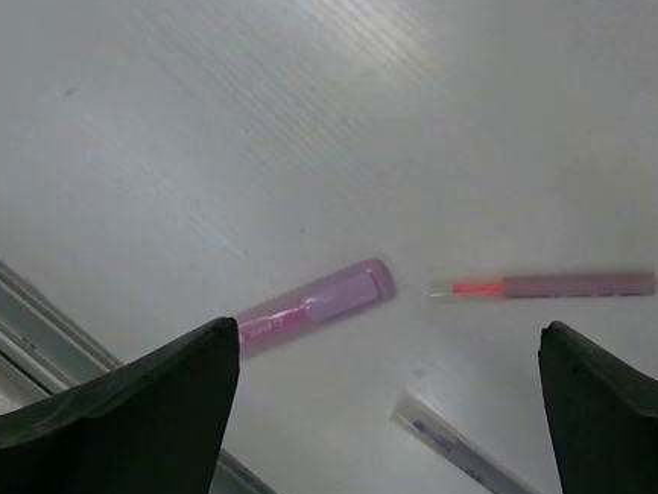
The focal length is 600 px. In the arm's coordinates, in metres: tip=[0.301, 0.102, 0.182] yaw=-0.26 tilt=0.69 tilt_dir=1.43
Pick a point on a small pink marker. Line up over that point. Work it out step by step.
Small pink marker: at (564, 283)
Spot straight below the gripper: (434, 233)
Offset right in the picture: about 0.068 m
Offset up in the picture: about -0.024 m
Picture right, in the arm's axes = (cos(yaw), sin(yaw)) = (cos(-0.26), sin(-0.26)) = (0.966, -0.257)
Picture up, in the arm's axes = (-sin(yaw), cos(yaw)) = (0.257, 0.966)
Move = offset right * picture right + offset up * picture up = 0.068 * (0.966, -0.257) + (-0.024) * (0.257, 0.966) = (0.060, -0.041) m
Target = tip + move = (0.301, 0.102) + (0.060, -0.041) = (0.361, 0.061) m
Distance to move = sqrt(0.060^2 + (-0.041)^2) = 0.073 m
Lined up already (within 0.02 m)? 0.073 >= 0.02, so no
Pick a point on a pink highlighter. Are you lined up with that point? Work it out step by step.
Pink highlighter: at (360, 286)
Spot straight below the gripper: (434, 233)
Offset right in the picture: about -0.037 m
Offset up in the picture: about -0.027 m
Picture right, in the arm's axes = (cos(yaw), sin(yaw)) = (cos(-0.26), sin(-0.26)) = (0.966, -0.257)
Picture up, in the arm's axes = (-sin(yaw), cos(yaw)) = (0.257, 0.966)
Move = offset right * picture right + offset up * picture up = -0.037 * (0.966, -0.257) + (-0.027) * (0.257, 0.966) = (-0.043, -0.017) m
Target = tip + move = (0.301, 0.102) + (-0.043, -0.017) = (0.258, 0.085) m
Distance to move = sqrt((-0.043)^2 + (-0.017)^2) = 0.046 m
Lined up (within 0.02 m)? 0.046 >= 0.02, so no
